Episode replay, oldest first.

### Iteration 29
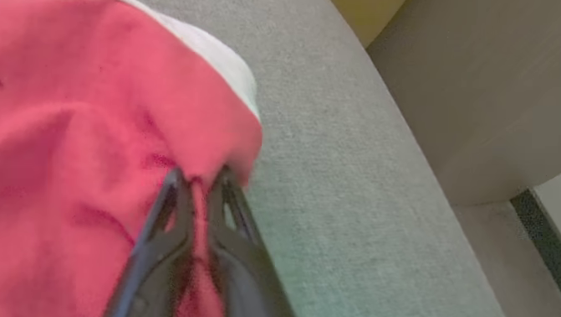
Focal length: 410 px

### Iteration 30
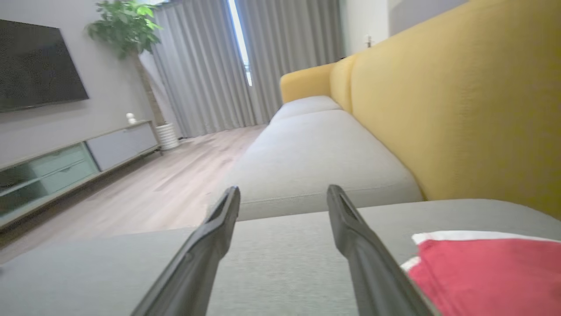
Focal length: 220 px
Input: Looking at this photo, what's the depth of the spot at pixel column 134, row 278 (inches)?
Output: The depth is 11.8 inches.
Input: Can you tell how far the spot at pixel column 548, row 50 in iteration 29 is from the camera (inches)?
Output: Estimated at 16.3 inches.
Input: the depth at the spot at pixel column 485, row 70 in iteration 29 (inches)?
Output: It's 18.4 inches away.
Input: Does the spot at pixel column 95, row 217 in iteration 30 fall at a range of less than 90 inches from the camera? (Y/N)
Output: Y
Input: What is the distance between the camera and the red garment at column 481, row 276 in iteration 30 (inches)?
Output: That's 6.8 inches.
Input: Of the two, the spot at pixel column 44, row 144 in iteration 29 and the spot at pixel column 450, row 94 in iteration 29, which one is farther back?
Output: My answer is the spot at pixel column 450, row 94 in iteration 29.
